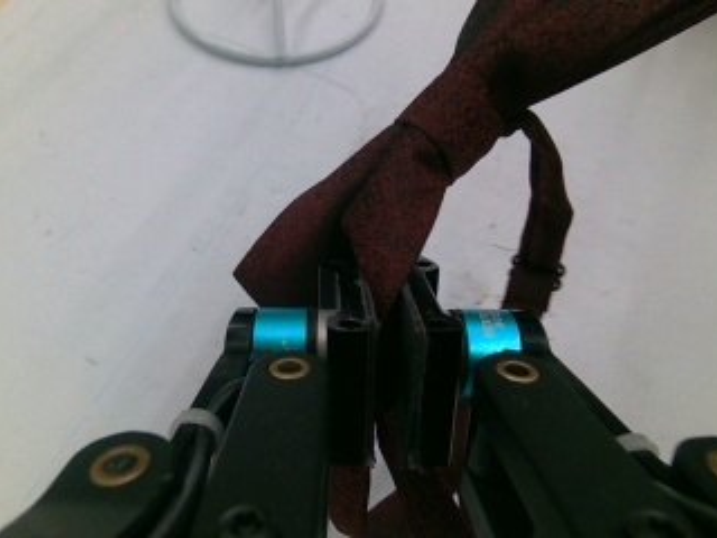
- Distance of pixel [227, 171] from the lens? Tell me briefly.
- 24.3cm, roughly.
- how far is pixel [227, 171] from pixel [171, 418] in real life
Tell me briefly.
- 12.2cm
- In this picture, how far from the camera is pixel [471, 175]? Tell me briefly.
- Roughly 25.5cm.
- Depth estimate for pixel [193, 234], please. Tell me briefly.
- Estimated at 22.6cm.
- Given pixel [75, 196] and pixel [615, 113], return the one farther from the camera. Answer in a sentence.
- That would be pixel [615, 113].
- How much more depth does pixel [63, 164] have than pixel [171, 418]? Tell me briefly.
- Just about 4.7cm.
